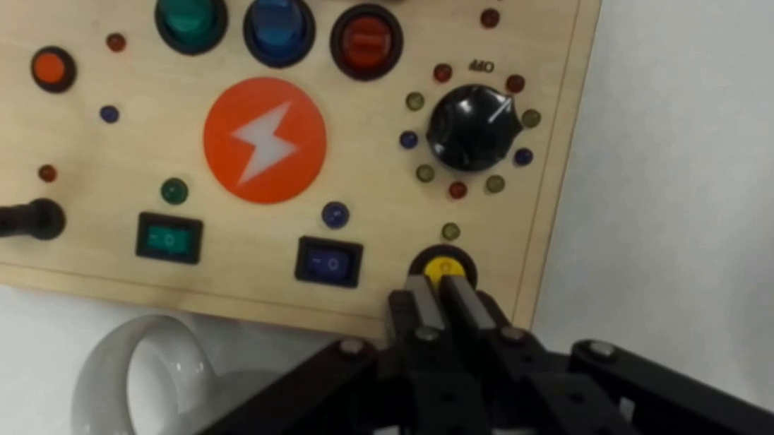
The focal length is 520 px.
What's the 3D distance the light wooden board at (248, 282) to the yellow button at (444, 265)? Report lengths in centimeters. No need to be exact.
7
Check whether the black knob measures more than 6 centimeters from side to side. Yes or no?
No.
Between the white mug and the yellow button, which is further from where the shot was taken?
yellow button
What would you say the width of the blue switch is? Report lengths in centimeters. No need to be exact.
2
